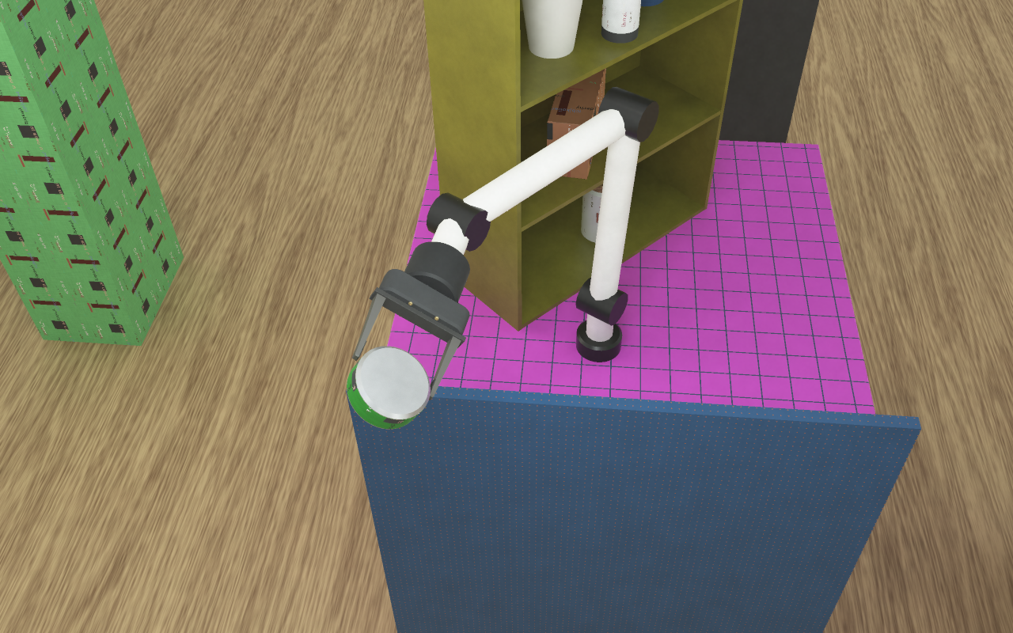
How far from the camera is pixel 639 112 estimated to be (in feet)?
3.955

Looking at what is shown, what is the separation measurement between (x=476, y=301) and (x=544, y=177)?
1.449 ft

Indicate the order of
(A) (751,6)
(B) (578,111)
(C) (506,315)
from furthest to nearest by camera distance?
1. (A) (751,6)
2. (C) (506,315)
3. (B) (578,111)

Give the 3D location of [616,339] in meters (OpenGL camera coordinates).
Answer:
(0.171, -0.035, -1.491)

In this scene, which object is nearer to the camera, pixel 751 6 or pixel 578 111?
pixel 578 111

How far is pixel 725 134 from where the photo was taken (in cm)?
225.8

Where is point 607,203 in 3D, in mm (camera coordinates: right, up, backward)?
(138, 154, -1315)

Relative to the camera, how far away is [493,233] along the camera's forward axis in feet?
4.777

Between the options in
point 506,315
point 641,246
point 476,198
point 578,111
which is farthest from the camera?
point 641,246

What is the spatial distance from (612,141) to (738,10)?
1.340 feet

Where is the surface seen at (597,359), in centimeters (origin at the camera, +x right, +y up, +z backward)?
(14.0, -6.7, -149.6)

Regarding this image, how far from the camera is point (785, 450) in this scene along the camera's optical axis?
1325 mm

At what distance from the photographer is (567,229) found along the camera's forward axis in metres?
1.711

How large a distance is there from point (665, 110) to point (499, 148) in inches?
15.94

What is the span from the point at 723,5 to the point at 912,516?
56.34 inches

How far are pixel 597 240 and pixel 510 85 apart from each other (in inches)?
10.29

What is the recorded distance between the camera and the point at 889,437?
128.4 cm

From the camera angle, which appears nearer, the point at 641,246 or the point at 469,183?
the point at 469,183

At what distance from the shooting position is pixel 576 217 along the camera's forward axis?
1.733 meters

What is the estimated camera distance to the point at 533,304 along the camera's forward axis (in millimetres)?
1584

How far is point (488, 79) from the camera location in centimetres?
126.3

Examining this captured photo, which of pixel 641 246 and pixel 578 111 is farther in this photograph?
pixel 641 246

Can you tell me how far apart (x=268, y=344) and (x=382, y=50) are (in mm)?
1569
